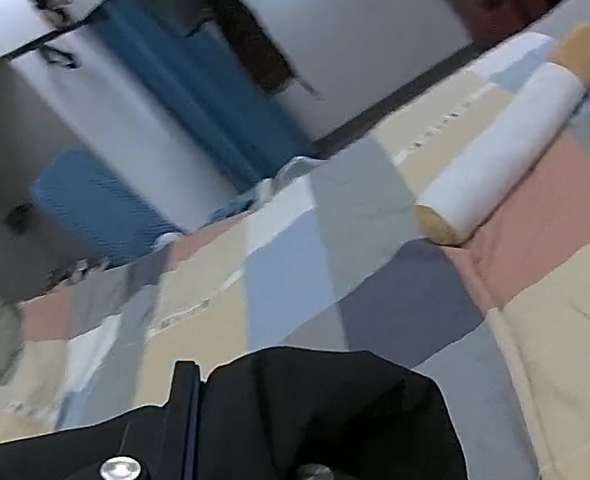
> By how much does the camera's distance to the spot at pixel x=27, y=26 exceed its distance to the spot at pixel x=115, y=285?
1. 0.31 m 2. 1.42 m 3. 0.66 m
1
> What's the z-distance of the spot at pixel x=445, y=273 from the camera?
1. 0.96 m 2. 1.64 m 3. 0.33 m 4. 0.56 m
4
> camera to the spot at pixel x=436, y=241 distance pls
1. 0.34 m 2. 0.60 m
2
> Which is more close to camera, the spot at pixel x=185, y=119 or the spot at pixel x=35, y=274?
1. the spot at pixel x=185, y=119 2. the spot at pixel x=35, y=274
2
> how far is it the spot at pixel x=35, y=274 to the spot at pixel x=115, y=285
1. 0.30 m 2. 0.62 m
2
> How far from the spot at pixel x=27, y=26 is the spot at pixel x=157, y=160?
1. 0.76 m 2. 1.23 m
1
